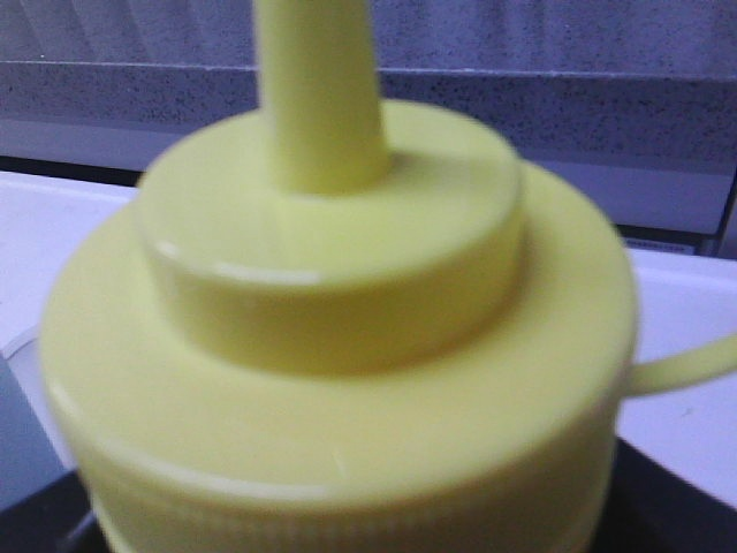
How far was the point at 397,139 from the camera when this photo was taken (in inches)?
2.69

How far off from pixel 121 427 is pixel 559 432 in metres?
0.04

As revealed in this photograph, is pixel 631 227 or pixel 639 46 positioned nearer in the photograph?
pixel 639 46

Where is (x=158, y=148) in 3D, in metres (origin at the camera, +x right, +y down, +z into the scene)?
(-0.147, -0.082, 0.405)

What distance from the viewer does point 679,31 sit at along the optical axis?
0.29 metres

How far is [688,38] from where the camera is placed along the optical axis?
28.0 cm

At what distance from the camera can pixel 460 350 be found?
0.186ft

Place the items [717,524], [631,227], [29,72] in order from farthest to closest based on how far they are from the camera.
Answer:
[29,72]
[631,227]
[717,524]

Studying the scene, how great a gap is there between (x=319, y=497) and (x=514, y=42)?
0.30 metres

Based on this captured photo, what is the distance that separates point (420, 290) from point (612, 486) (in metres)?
0.04

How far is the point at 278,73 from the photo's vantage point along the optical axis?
0.05 m

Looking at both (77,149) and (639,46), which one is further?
(77,149)

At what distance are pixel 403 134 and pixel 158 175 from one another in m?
0.03

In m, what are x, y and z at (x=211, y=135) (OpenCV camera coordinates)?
(-0.020, -0.017, 0.074)

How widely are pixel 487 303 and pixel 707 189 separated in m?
0.28

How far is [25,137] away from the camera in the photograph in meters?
0.45

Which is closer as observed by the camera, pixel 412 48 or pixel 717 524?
pixel 717 524

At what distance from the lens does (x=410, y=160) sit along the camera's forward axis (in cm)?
6.5

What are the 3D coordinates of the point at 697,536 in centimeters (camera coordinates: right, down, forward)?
(3.5, 2.8, 5.9)

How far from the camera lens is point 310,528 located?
0.05m

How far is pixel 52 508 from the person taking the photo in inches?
2.53

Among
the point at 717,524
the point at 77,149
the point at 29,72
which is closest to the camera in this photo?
the point at 717,524
